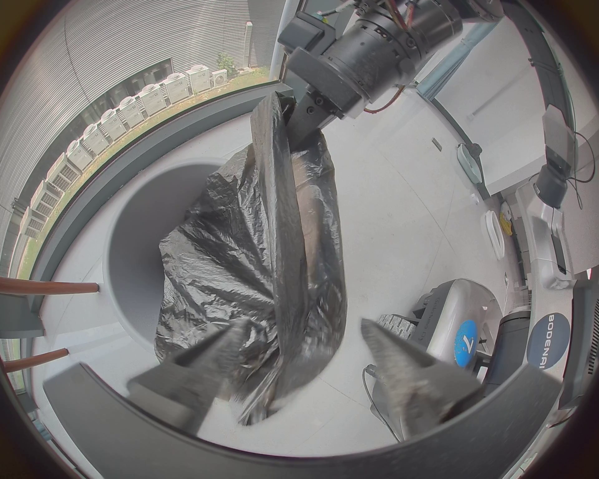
point 436,153 z-depth ... 0.86 m.
point 420,224 or point 167,181 in front ... Point 167,181.
depth at point 418,223 ... 0.58 m.
estimated depth of point 411,309 ... 0.47 m.
